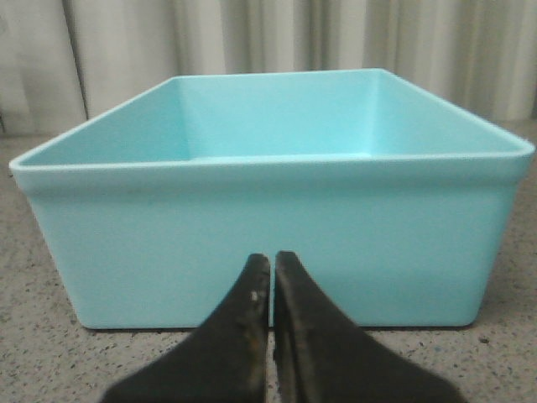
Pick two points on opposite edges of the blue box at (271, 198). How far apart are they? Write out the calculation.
Actual size ≈ 22.0 cm
Opposite edges: (30, 200), (514, 196)
Size in the image = √((514 - 30)² + (200 - 196)²) = 484 px
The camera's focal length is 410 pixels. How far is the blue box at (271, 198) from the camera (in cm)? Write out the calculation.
Depth = focal length · actual size / size in the image = 410 · 22.0 / 484 = 18.6 cm
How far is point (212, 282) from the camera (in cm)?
21.3
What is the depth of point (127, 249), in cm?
20.5
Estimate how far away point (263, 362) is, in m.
0.062
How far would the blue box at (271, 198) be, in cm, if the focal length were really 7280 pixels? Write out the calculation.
Depth = focal length · actual size / size in the image = 7280 · 22.0 / 484 = 330.9 cm
